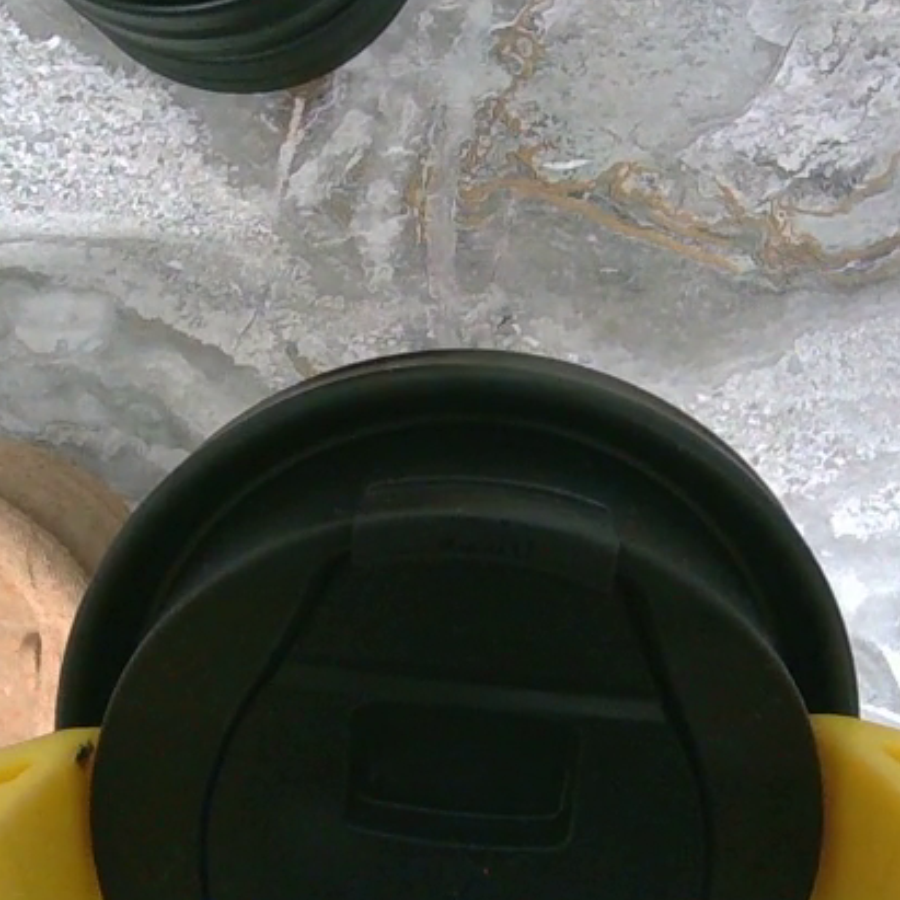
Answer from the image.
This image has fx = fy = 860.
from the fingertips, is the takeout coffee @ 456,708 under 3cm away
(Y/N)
Y

